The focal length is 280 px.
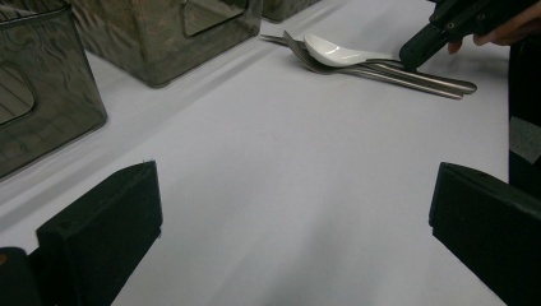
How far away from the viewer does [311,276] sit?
144 mm

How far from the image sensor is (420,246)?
16.4 cm

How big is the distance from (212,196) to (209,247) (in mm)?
31

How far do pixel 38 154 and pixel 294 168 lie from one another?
0.157 metres

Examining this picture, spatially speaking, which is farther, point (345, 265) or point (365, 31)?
point (365, 31)

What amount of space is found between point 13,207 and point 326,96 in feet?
0.747

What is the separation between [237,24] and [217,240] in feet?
0.685

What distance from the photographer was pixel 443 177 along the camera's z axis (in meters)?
0.073

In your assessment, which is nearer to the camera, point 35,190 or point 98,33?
point 35,190

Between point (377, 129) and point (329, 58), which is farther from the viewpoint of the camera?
point (329, 58)

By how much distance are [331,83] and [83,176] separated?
0.212 metres

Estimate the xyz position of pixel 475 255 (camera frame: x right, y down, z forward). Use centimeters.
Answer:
(4.9, 2.5, 6.6)

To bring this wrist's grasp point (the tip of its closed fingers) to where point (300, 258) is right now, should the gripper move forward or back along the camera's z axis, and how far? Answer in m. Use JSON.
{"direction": "forward", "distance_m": 0.036}

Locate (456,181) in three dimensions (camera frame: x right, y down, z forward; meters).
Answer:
(0.047, 0.007, 0.070)

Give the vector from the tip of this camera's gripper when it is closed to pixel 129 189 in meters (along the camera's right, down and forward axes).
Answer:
(-0.045, 0.002, -0.043)

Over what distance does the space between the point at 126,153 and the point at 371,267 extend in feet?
0.536

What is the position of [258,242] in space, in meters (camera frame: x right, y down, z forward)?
(-0.007, 0.049, 0.152)

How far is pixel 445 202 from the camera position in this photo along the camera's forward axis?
0.073 meters

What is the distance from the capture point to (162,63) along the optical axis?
0.213 m

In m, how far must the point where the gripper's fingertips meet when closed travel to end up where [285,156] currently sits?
0.083

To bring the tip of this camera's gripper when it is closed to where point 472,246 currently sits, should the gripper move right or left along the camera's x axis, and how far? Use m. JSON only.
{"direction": "right", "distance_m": 0.039}

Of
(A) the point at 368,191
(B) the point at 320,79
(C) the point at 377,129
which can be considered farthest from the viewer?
(B) the point at 320,79

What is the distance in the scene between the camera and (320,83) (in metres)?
0.262

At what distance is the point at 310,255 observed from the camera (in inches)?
5.95

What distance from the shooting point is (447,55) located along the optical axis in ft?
1.115

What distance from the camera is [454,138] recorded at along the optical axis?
23.6 cm

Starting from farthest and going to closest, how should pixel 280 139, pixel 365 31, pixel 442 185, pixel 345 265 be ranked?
pixel 365 31 → pixel 280 139 → pixel 345 265 → pixel 442 185
